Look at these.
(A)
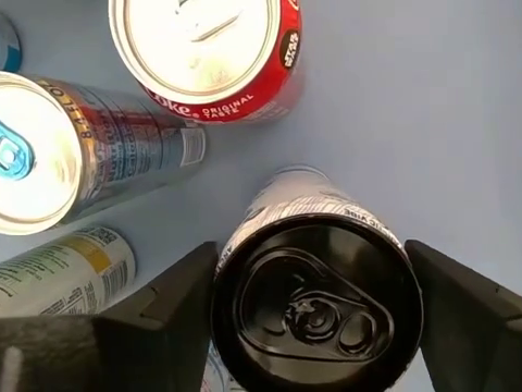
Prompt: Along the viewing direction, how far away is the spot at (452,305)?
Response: 73 millimeters

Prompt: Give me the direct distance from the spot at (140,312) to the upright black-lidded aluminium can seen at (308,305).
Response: 41 millimeters

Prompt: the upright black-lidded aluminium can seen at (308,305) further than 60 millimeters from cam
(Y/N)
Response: Y

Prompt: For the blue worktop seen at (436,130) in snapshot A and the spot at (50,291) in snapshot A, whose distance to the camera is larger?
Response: the blue worktop seen at (436,130) in snapshot A

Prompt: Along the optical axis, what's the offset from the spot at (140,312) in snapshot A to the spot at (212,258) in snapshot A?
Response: 29 millimeters

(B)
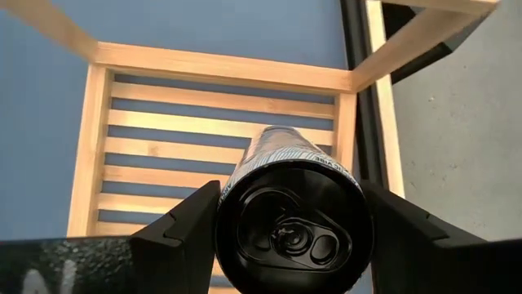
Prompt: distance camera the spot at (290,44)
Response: 277 millimeters

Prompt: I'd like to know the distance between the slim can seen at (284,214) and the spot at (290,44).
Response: 231 millimeters

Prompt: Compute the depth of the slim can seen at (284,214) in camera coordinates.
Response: 87 millimeters

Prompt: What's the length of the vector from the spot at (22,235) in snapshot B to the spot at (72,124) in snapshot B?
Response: 108 millimeters

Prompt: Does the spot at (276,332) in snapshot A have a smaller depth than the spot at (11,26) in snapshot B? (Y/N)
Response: Y

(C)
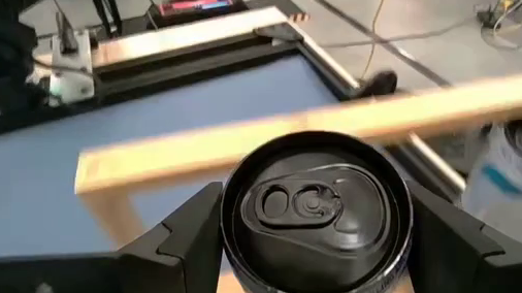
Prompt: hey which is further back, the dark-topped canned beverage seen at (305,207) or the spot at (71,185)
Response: the spot at (71,185)

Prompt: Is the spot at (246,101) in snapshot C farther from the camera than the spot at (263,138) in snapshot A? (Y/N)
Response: Y

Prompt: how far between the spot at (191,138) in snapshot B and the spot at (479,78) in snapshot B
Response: 1445 millimeters

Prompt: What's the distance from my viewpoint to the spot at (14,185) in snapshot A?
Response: 105 millimeters

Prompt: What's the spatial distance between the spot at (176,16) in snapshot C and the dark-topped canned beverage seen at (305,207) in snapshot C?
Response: 1642 millimeters

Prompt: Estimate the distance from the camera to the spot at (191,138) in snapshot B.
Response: 259 millimeters

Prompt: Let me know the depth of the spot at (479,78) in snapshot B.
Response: 1197 millimeters

